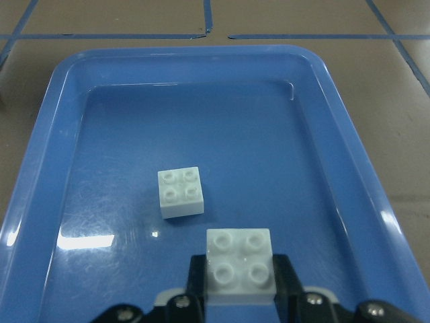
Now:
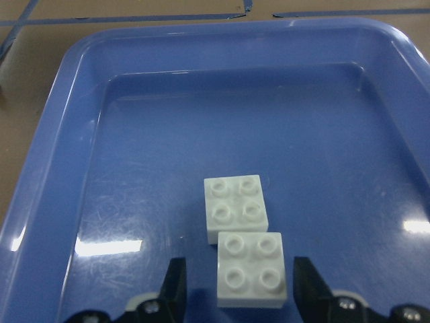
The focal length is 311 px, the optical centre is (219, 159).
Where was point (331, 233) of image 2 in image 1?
[249, 209]
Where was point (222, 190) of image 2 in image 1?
[171, 179]
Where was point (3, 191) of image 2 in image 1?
[5, 177]
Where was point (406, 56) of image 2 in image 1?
[320, 78]
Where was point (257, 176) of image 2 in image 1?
[196, 168]
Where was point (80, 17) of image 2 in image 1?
[66, 33]
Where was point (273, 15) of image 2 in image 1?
[228, 37]
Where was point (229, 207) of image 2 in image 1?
[175, 190]
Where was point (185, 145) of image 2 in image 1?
[148, 144]
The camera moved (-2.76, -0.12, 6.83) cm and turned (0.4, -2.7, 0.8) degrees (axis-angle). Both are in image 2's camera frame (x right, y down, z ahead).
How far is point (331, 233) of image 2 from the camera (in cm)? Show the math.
Match in image 1: (249, 209)
Lens distortion: small
Corrected for the turn = (249, 209) rotated by (-0.4, 2.7, -0.8) degrees = (265, 211)
Disparity in x = 265 - 331 = -66 px
Pixels from centre = 265 - 219 = 46 px
Depth = (focal length × move right - pixels from centre × move ahead) / disparity = (311 × (-2.76) - 46 × 6.83) / (-66) = (-858.36 - 314.18) / (-66) = -1172.54 / (-66) = 17.8 cm
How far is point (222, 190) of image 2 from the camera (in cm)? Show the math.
Match in image 1: (171, 179)
Lens distortion: small
Corrected for the turn = (171, 179) rotated by (-0.4, 2.7, -0.8) degrees = (186, 182)
Disparity in x = 186 - 222 = -36 px
Pixels from centre = 186 - 219 = -33 px
Depth = (focal length × move right - pixels from centre × move ahead) / disparity = (311 × (-2.76) - (-33) × 6.83) / (-36) = (-858.36 - (-225.39)) / (-36) = -632.97 / (-36) = 17.6 cm
